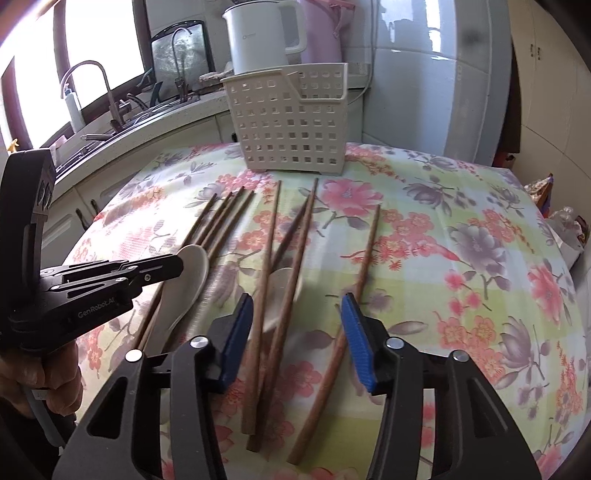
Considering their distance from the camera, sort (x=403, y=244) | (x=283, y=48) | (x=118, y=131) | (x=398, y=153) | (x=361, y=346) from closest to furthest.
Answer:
(x=361, y=346) → (x=403, y=244) → (x=398, y=153) → (x=283, y=48) → (x=118, y=131)

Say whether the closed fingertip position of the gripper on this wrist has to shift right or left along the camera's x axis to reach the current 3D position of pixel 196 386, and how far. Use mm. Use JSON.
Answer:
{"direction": "left", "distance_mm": 31}

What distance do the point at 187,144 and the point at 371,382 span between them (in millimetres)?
611

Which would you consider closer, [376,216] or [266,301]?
[266,301]

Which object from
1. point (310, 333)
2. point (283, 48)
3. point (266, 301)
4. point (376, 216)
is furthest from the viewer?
point (283, 48)

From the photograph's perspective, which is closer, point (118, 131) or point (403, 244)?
point (403, 244)

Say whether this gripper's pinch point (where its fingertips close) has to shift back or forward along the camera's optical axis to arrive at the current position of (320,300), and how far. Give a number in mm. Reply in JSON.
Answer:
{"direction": "forward", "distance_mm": 50}

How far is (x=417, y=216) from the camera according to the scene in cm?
23.2

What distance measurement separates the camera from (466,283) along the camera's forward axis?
0.551 feet

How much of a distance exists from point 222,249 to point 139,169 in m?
0.470

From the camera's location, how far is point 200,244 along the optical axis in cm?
23.7

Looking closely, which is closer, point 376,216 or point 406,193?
point 376,216

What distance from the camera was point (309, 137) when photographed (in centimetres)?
26.3

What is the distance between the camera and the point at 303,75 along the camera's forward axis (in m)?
0.258

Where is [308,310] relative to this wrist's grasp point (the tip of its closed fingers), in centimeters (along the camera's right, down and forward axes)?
(0.8, 1.6, 4.5)

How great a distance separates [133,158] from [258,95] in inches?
16.88

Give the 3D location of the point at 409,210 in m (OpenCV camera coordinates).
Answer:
(0.131, -0.039, 0.240)

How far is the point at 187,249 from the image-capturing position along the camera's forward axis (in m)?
0.183

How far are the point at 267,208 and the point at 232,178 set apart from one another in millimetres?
104

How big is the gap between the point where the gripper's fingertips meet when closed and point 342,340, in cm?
5.3

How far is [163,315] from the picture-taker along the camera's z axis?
0.556 ft

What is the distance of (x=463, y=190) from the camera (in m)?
0.260

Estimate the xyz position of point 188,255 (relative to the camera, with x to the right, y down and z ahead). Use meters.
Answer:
(-0.095, 0.010, 0.184)

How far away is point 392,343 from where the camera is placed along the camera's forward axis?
0.073 meters

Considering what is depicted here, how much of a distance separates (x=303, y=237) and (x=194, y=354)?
17.2cm

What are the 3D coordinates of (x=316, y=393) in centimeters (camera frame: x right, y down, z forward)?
(1.3, 10.1, 13.0)

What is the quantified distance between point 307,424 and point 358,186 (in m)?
0.263
